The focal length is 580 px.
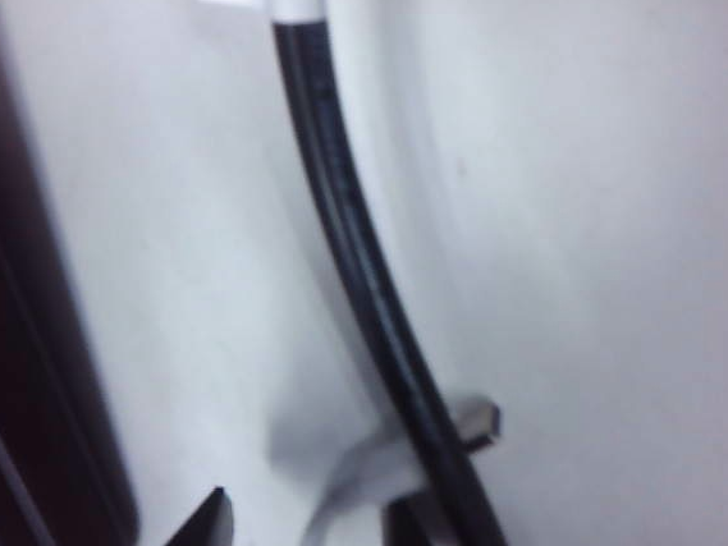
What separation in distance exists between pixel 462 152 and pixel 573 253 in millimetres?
20

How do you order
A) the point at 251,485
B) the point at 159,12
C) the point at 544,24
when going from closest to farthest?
the point at 544,24
the point at 159,12
the point at 251,485

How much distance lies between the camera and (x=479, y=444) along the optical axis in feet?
0.304

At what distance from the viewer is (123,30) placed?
97 millimetres

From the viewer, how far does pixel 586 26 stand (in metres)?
0.070

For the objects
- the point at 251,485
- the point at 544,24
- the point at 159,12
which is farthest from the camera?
the point at 251,485

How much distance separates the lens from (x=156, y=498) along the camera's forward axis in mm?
127

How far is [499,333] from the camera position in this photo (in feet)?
0.288

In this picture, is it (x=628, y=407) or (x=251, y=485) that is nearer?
(x=628, y=407)

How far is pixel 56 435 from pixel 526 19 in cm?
11.3

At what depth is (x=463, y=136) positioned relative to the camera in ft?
0.260

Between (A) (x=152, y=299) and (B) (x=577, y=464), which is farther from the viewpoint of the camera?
(A) (x=152, y=299)

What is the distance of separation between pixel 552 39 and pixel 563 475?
2.48 inches

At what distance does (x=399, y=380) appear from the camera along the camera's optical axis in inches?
2.88

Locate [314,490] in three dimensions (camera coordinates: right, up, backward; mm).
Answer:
(-9, -41, -110)

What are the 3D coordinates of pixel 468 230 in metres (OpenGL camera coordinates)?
(0.015, 0.006, -0.085)

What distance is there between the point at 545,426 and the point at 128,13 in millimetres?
94

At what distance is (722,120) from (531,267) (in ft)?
0.094

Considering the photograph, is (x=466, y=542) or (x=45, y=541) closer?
(x=466, y=542)

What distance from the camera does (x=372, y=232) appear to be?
0.214ft

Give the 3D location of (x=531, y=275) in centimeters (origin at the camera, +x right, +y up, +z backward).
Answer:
(2.4, 0.0, -8.3)

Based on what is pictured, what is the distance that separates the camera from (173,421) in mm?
119

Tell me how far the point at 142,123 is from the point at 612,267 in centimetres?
8.0
